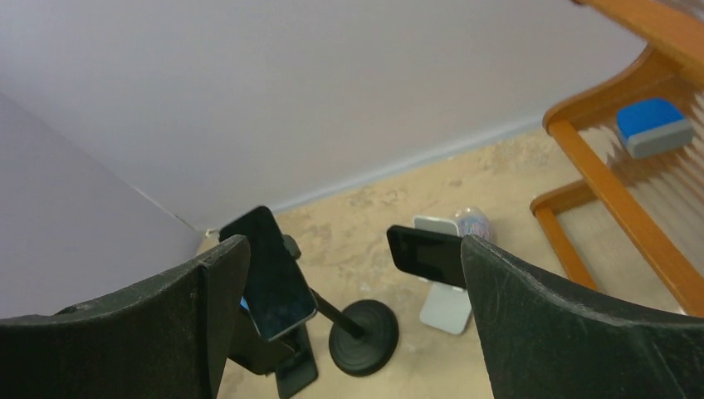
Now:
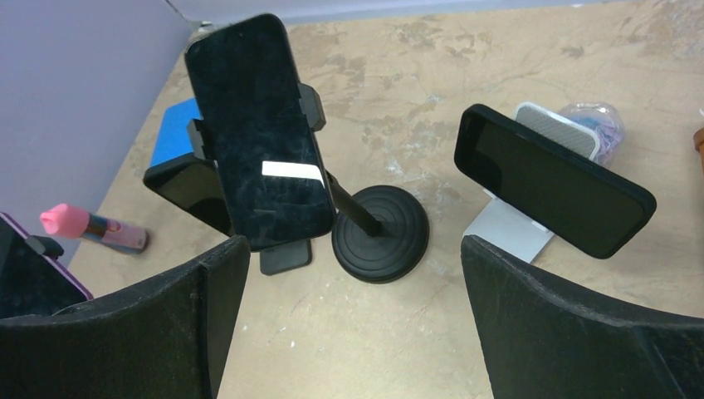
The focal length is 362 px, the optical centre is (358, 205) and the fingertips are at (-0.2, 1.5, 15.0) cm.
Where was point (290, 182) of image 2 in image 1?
[286, 291]
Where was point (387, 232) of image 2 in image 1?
[367, 331]
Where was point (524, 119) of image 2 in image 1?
[419, 226]
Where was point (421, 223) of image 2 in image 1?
[389, 317]
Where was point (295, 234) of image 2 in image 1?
[295, 322]
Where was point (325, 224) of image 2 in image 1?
[311, 308]
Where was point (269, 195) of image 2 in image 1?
[275, 302]
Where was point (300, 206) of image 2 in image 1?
[294, 303]
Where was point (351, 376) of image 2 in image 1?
out of view
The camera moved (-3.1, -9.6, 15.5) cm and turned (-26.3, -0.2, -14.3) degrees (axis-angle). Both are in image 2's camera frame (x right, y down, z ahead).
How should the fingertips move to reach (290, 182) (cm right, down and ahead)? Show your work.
Match in image 1: (286, 291)
Lens distortion: small
Corrected for the turn = (286, 291) rotated by (26.3, 0.2, 14.3) degrees = (289, 103)
Shift in y = 103 - 182 = -79 px
Pixels from centre = 103 - 205 = -102 px
Depth = (focal length × move down - pixels from centre × move ahead) / shift = (362 × (-9.6) - (-102) × 15.5) / (-79) = (-3475.2 - (-1581)) / (-79) = -1894.2 / (-79) = 24.0 cm
Right of the camera = (x - centre x) × depth / focal length = (290 - 358) × 24.0 / 362 = -4.5 cm
Down from the camera = (y - centre y) × depth / focal length = (182 - 205) × 24.0 / 362 = -1.5 cm
Offset = (right, down, depth) - fingertips = (-4.5, -1.5, 24.0) - (-0.2, 1.5, 15.0) = (-4.3, -3.0, 9.0) cm
Is that point where the fingertips would close? no
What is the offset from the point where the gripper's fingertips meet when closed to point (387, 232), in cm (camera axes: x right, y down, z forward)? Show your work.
Match in image 1: (367, 331)
Lens distortion: small
Corrected for the turn = (367, 331) rotated by (26.3, 0.2, 14.3) degrees = (358, 160)
Shift in y = 160 - 232 = -72 px
Pixels from centre = 160 - 205 = -45 px
Depth = (focal length × move down - pixels from centre × move ahead) / shift = (362 × (-9.6) - (-45) × 15.5) / (-72) = (-3475.2 - (-697.5)) / (-72) = -2777.7 / (-72) = 38.6 cm
Right of the camera = (x - centre x) × depth / focal length = (387 - 358) × 38.6 / 362 = 3.1 cm
Down from the camera = (y - centre y) × depth / focal length = (232 - 205) × 38.6 / 362 = 2.9 cm
Offset = (right, down, depth) - fingertips = (3.1, 2.9, 38.6) - (-0.2, 1.5, 15.0) = (3.3, 1.4, 23.6) cm
Is that point where the fingertips would close? no
